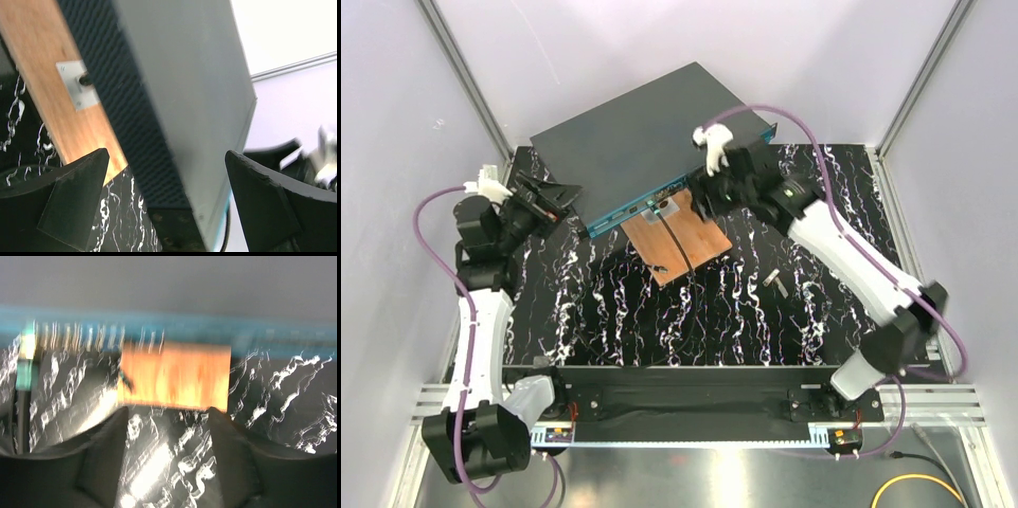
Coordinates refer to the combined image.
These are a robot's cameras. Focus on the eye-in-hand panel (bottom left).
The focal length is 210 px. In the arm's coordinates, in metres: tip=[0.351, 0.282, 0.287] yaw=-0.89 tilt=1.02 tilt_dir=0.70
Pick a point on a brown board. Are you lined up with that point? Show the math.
Brown board: pixel (173, 374)
Spot straight below the gripper: (174, 413)
Error right in the image ≈ 0.000 m
Error up in the image ≈ 0.078 m
Image right, in the arm's axes = (cos(yaw), sin(yaw)) = (cos(-0.89), sin(-0.89)) = (0.629, -0.777)
Image up, in the arm's axes = (-sin(yaw), cos(yaw)) = (0.777, 0.629)
Move = error right × image right + error up × image up = 0.000 × (0.629, -0.777) + 0.078 × (0.777, 0.629) = (0.061, 0.049) m
Goal = tip + move = (0.351, 0.282) + (0.061, 0.049) = (0.412, 0.331) m
Length of the move = √(0.061² + 0.049²) = 0.078 m
Lined up (within 0.02 m)? 0.078 ≥ 0.02, so no
